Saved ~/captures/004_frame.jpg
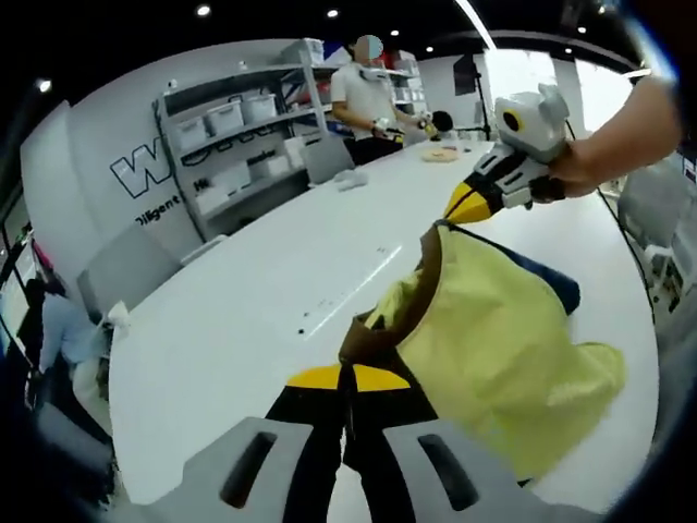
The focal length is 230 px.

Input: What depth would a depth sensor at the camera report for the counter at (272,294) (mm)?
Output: 417 millimeters
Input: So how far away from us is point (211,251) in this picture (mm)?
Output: 703 millimeters
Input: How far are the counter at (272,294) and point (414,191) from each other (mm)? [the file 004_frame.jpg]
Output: 538 millimeters
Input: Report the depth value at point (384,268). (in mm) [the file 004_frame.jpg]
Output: 409 millimeters
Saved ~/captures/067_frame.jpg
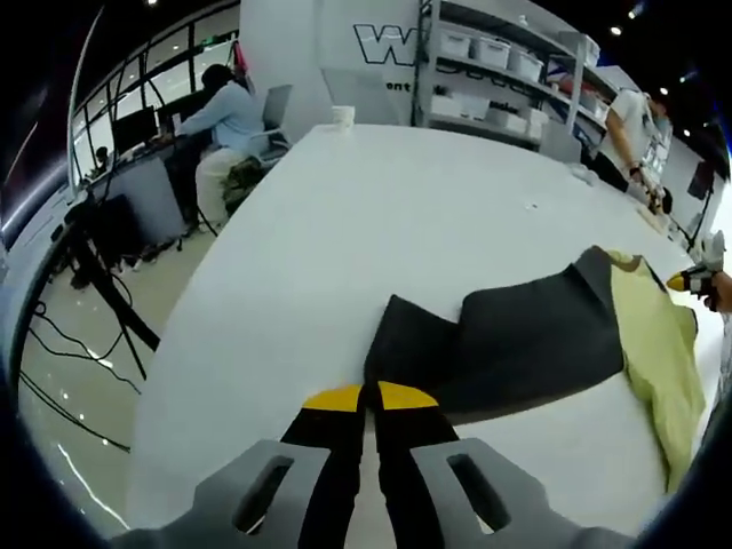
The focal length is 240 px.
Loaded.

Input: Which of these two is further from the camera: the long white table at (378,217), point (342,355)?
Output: the long white table at (378,217)
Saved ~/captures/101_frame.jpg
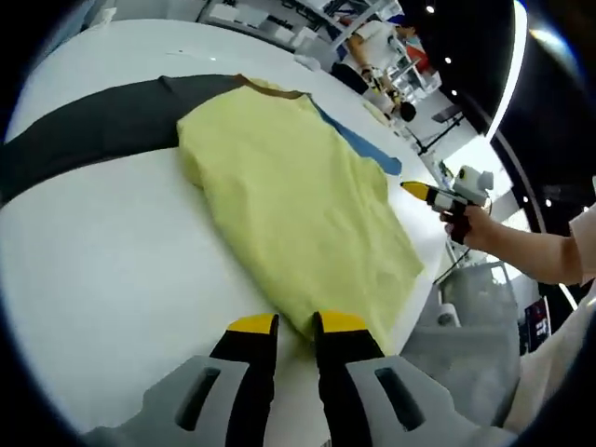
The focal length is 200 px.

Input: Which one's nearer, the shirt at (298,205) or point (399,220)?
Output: the shirt at (298,205)
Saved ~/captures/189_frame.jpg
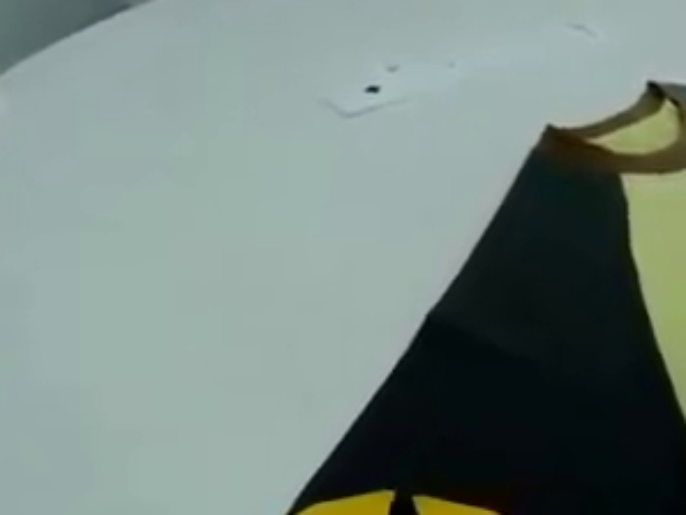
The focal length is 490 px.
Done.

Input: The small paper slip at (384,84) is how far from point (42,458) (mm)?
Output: 303 millimeters
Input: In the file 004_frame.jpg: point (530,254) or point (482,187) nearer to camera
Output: point (482,187)
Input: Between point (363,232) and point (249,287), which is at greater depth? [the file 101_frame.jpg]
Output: point (363,232)
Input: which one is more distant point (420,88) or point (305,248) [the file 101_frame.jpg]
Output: point (420,88)
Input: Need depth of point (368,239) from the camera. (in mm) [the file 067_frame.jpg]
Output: 252 millimeters
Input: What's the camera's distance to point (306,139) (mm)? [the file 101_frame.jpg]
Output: 263 millimeters
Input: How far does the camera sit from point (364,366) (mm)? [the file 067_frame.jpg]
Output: 145 millimeters
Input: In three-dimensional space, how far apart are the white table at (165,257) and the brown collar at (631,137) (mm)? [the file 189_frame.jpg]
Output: 266 millimeters
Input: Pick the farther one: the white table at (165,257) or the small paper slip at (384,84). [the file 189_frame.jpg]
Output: the small paper slip
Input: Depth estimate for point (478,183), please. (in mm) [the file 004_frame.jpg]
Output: 215 millimeters
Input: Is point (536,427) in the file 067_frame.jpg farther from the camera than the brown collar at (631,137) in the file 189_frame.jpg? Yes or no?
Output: no
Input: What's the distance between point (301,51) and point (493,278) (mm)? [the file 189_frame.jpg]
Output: 291 millimeters
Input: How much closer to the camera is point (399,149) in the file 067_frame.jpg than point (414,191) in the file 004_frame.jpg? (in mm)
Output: 189 millimeters
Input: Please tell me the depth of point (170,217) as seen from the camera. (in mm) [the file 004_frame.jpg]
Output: 1710 millimeters
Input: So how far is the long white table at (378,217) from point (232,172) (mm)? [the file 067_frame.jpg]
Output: 1565 millimeters
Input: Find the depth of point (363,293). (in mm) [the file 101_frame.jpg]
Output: 170 millimeters
